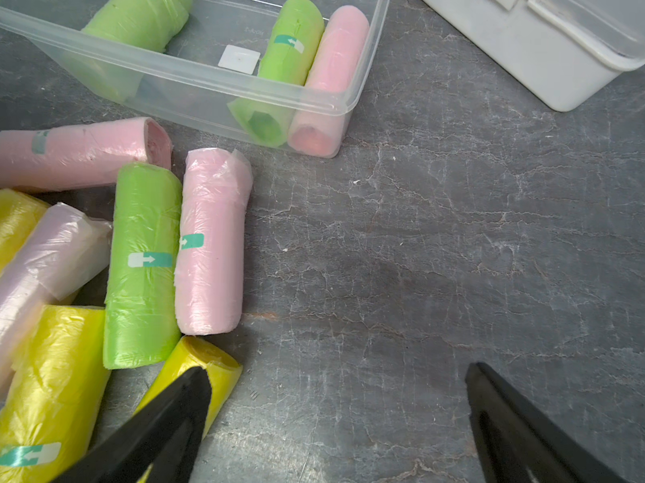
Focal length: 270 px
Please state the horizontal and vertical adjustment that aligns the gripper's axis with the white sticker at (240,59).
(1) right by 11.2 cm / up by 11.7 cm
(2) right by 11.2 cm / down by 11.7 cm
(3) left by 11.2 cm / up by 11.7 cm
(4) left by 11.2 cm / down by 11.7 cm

3

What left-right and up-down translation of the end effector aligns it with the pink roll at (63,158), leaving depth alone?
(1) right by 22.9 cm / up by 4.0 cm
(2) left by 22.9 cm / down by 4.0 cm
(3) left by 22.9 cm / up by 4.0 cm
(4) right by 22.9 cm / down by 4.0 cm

3

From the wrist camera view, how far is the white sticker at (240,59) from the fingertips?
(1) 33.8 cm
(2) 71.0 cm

1

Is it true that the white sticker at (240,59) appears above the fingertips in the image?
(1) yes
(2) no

1

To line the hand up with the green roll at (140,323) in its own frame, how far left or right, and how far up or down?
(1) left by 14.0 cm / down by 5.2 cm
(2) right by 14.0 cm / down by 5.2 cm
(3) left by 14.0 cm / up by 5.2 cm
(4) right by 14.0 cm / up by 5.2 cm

1

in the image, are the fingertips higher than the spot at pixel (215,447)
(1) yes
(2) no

1

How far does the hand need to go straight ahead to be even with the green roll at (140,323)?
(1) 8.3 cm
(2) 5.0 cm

1

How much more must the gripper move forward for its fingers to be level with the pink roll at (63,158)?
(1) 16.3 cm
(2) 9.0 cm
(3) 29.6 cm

1

